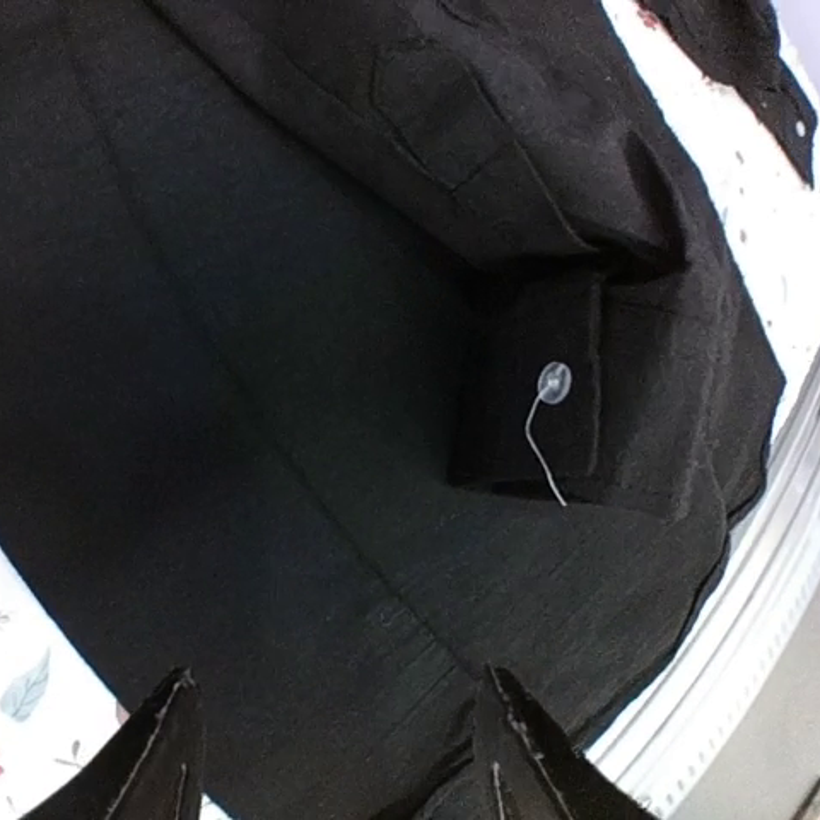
Query: tcp to the pale button seen at <552, 385> along the approach axis, how far
(Use None if it's out of view.)
Result: approx. 7.6 centimeters
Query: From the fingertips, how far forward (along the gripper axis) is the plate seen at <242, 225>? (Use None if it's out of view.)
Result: None
Query: Distance, please: fingertips to the cloth seen at <335, 685>. (Use None if it's out of view.)
Result: approx. 9.5 centimeters
